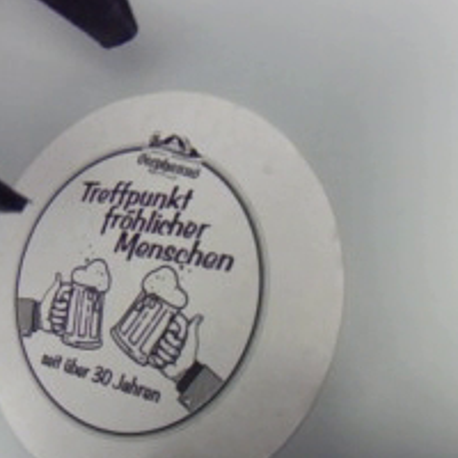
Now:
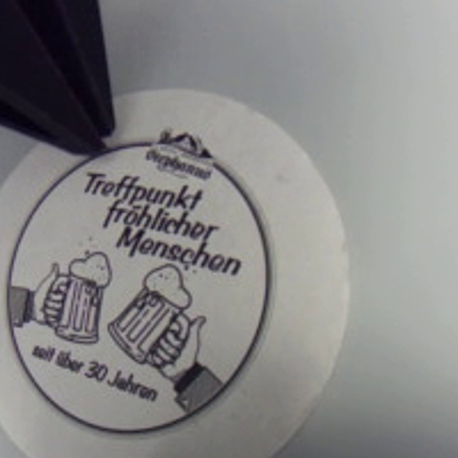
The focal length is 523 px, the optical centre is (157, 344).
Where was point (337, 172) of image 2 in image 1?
[328, 160]
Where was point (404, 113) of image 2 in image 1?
[394, 95]
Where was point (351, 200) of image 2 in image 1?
[343, 187]
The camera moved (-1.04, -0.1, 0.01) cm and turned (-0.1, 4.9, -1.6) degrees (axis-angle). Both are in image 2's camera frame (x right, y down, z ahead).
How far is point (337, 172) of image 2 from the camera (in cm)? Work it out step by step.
Same point in image 1: (328, 160)
Lens distortion: too large to triangulate
Estimated depth ~ 10.3 cm
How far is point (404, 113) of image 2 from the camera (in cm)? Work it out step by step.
Same point in image 1: (394, 95)
Lens distortion: too large to triangulate
Estimated depth ~ 9.6 cm
